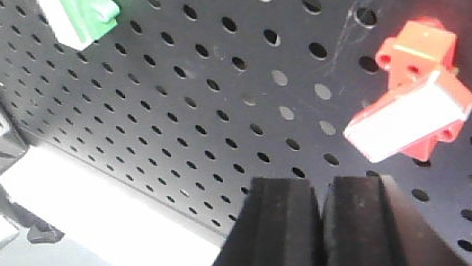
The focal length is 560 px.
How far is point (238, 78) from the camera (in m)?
0.203
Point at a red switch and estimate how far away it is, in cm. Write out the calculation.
Position in the image: (425, 109)
Edges: (394, 152), (445, 29)
Apparent size = sqrt((445 - 394)^2 + (152 - 29)^2) = 133 px
Real size: about 3.3 cm
Depth = focal length * real size / apparent size = 560 * 3.3 / 133 = 13.9 cm
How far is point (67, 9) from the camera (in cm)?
21.0
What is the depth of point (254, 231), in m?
0.094
